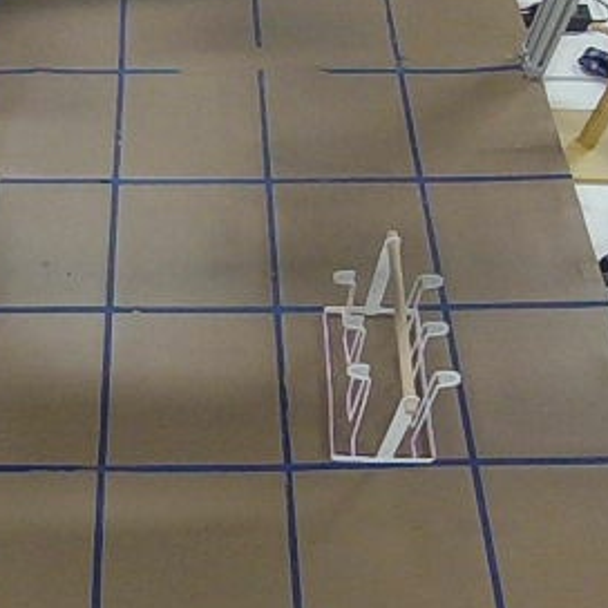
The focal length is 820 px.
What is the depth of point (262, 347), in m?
1.149
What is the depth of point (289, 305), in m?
1.184
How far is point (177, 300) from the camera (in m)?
1.188
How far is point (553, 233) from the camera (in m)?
1.238
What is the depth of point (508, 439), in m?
1.081
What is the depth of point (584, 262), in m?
1.216
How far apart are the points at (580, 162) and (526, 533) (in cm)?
70.2
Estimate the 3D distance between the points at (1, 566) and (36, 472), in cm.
12.5
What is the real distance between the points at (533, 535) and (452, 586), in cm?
12.4
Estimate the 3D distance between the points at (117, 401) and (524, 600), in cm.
55.9
